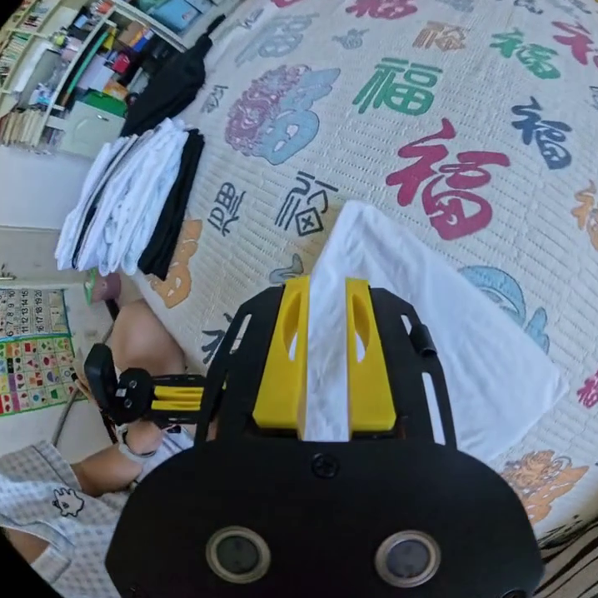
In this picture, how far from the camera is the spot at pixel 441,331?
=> 17.1 cm.
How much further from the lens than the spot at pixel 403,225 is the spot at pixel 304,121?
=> 3.7 cm.
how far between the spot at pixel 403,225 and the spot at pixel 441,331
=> 9.8 cm.
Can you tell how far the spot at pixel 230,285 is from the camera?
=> 28.5 cm.
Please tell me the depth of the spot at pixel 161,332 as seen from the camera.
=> 37.7 cm.
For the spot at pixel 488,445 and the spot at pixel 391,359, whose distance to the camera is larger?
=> The spot at pixel 488,445.
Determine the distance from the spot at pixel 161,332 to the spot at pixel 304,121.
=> 39.1 cm.
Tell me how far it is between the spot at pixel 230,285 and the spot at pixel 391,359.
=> 24.4 cm.
